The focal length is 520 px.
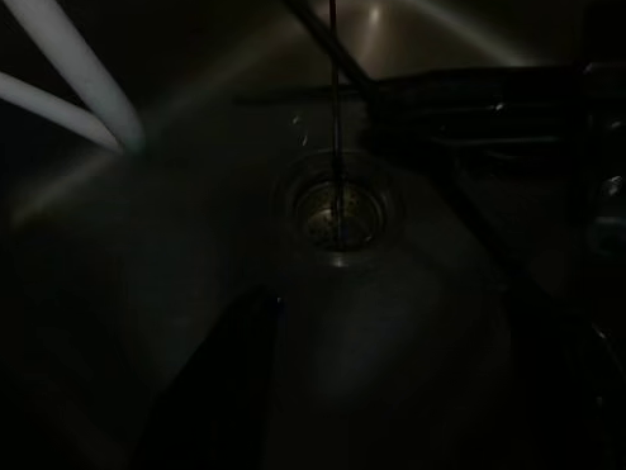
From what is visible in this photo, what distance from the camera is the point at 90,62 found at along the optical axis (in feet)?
0.494

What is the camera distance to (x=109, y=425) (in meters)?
0.297

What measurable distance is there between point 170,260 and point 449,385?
0.202 meters

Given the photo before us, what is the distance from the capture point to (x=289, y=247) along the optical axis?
14.65 inches

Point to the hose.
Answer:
(50, 39)

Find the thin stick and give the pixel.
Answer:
[335,99]

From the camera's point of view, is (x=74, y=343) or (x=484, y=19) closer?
(x=74, y=343)

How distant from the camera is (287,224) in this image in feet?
1.252

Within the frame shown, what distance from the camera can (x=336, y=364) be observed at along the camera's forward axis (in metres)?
0.330

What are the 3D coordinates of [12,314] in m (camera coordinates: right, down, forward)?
(-0.177, 0.047, 0.315)

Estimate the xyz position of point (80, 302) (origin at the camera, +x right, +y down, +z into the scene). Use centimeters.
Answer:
(-14.5, 4.2, 33.2)

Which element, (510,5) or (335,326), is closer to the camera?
(335,326)

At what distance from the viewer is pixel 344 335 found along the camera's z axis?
34.0 cm

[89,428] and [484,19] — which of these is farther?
[484,19]

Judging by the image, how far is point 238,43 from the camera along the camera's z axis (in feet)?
1.372

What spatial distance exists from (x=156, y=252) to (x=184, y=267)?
0.071 ft

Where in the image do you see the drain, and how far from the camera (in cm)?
(335, 204), 39.8 cm

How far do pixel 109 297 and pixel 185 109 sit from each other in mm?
155

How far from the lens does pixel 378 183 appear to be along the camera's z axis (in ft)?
1.327

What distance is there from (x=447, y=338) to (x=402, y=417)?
0.061m
